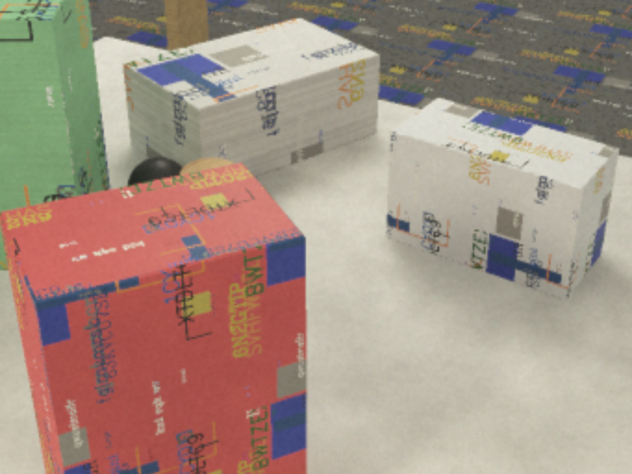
Looking at the box located at [499, 195] and pixel [125, 328], the one further back is the box located at [499, 195].
Going straight from the box located at [499, 195] to pixel [186, 171] covers 8 in.
Of pixel [91, 456] and pixel [186, 171], the shallower in depth is pixel [91, 456].
Judging by eye, pixel [50, 430] is 15 in from the camera.
Looking through the camera, pixel [508, 378] is about 21 in away.
